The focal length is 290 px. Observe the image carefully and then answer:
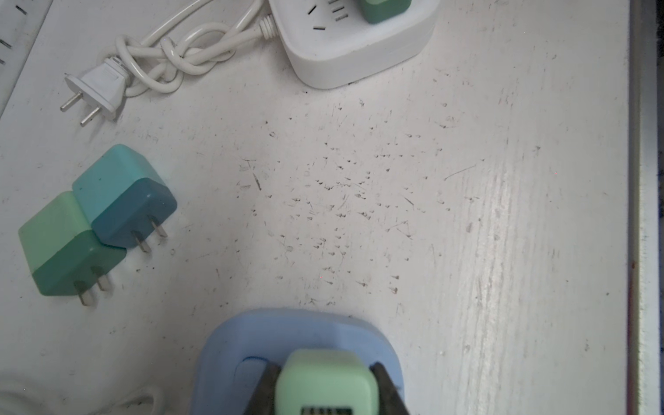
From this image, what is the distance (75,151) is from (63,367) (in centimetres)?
13.6

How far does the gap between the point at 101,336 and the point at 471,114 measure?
26.0 cm

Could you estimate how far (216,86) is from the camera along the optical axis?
20.7 centimetres

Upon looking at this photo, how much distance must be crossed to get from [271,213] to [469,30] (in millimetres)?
169

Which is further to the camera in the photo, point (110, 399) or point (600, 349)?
point (110, 399)

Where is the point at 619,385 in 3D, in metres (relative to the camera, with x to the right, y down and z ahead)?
(0.137, 0.080, 0.145)

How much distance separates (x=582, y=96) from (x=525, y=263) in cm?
10.0

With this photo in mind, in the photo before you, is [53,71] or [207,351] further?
[53,71]

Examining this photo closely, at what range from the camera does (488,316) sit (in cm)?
15.7

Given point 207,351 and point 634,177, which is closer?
point 207,351

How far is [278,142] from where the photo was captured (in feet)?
0.630

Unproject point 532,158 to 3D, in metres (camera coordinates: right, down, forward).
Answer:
(0.115, -0.026, 0.173)

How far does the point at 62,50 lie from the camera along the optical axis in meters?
0.231

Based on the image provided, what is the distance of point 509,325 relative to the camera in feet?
0.510

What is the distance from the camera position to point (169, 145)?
20.1 cm

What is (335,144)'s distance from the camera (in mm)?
187

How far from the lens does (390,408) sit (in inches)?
2.90
